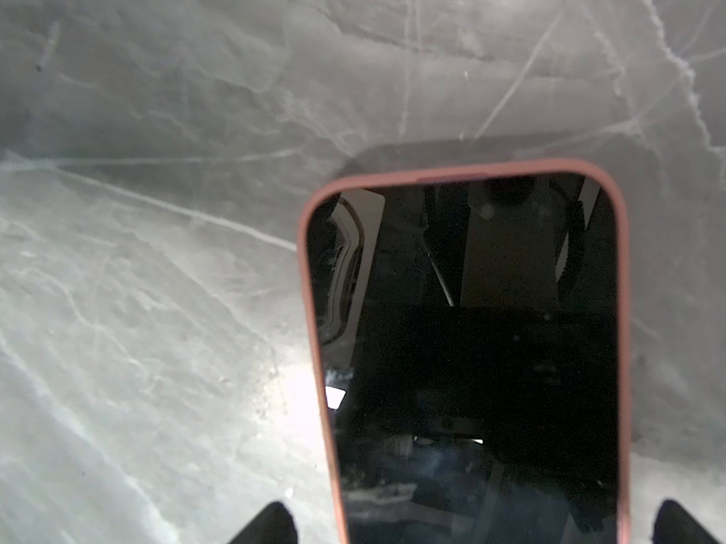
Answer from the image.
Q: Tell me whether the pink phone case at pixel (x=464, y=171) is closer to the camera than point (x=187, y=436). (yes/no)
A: Yes.
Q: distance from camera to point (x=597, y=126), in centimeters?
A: 9.2 centimeters.
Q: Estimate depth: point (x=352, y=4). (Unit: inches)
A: 4.1 inches.
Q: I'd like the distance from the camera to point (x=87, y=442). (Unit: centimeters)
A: 15.2 centimeters.
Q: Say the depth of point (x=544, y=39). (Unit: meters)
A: 0.092 meters.
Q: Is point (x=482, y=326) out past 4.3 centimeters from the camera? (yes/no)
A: Yes.
